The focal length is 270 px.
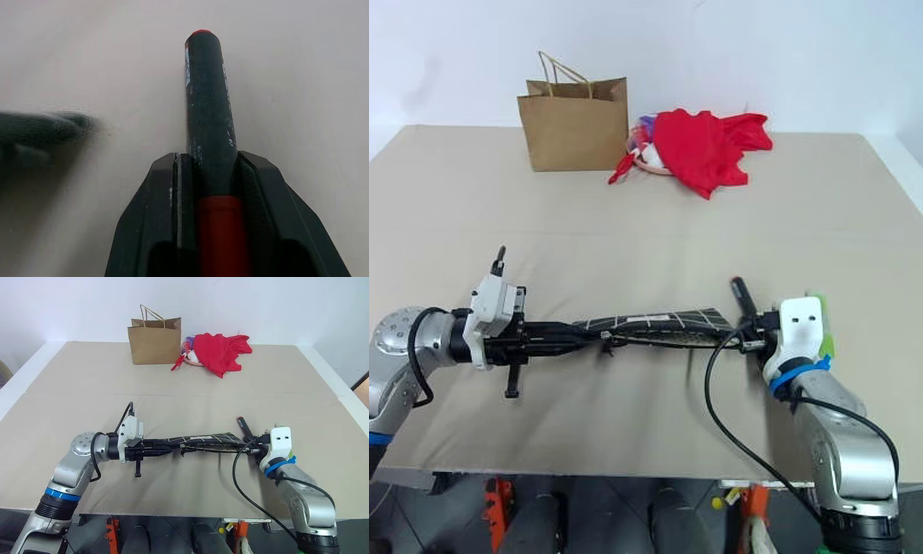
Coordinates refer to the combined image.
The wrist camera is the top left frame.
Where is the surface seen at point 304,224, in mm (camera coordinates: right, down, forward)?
(27, 20, 61)

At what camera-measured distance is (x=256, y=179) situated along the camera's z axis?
7.3 cm

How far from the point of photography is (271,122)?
4.80 inches

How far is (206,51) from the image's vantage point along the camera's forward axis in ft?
0.377

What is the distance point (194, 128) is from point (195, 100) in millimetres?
12

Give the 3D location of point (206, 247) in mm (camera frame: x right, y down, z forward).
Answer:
(6, 29, 71)

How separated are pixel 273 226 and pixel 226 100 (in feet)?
0.177

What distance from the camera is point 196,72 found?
0.359ft

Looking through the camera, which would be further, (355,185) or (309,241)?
(355,185)

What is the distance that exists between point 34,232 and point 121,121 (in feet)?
0.185

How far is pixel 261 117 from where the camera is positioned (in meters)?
0.124

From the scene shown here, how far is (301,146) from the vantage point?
0.373 ft

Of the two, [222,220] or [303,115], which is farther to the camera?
[303,115]

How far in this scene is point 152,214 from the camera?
64 mm

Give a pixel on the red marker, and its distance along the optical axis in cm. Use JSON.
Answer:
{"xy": [206, 107], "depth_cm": 9.8}

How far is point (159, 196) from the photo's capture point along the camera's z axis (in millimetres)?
69

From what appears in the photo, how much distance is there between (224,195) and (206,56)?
6.3 centimetres

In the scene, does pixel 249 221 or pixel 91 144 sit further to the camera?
pixel 91 144
